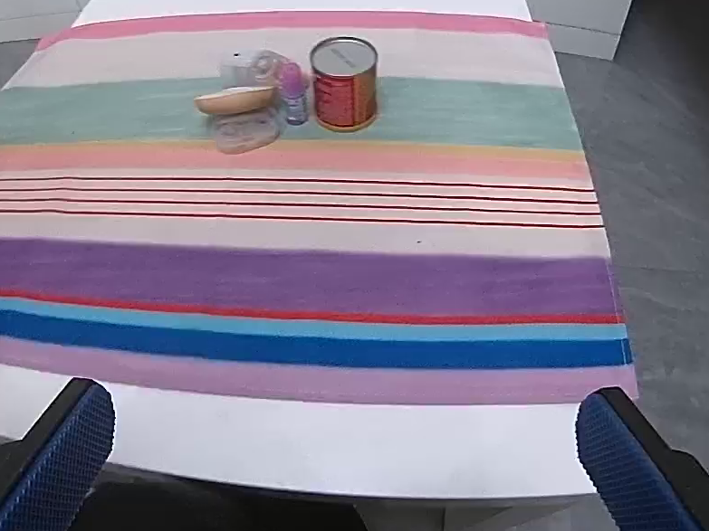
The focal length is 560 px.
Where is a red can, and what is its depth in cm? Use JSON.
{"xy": [346, 63], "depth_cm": 43.0}
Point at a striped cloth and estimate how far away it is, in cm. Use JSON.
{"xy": [426, 255], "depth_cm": 39.5}
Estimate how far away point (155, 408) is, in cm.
33.4
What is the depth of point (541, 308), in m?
0.37
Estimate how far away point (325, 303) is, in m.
0.38
